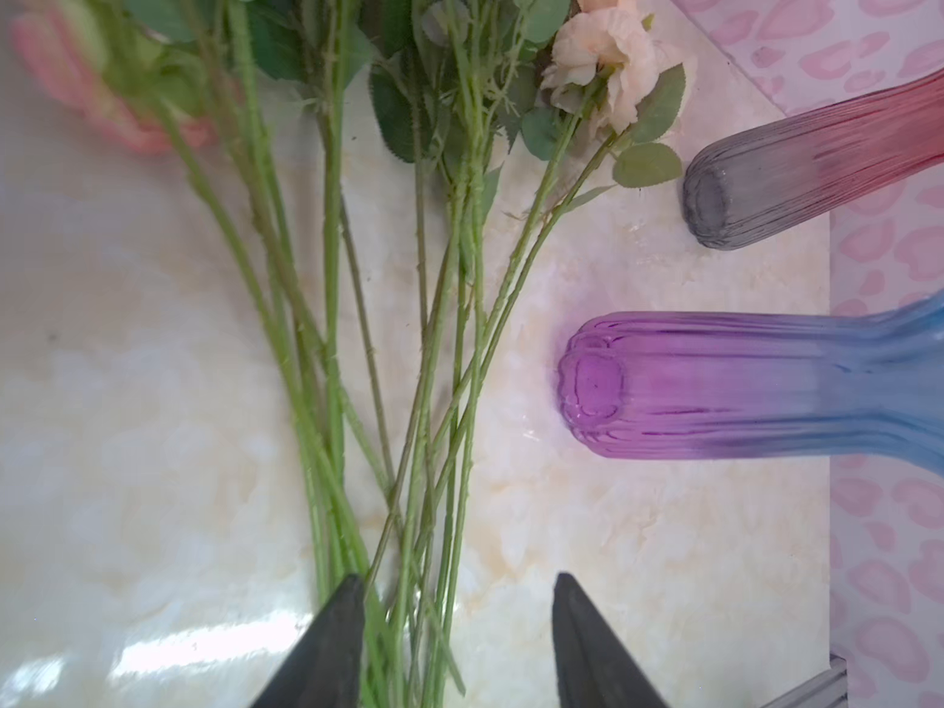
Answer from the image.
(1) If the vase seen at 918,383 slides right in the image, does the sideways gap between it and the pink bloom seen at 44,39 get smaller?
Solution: no
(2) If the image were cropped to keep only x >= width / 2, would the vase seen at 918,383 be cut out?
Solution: no
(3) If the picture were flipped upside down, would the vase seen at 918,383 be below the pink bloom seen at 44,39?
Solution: no
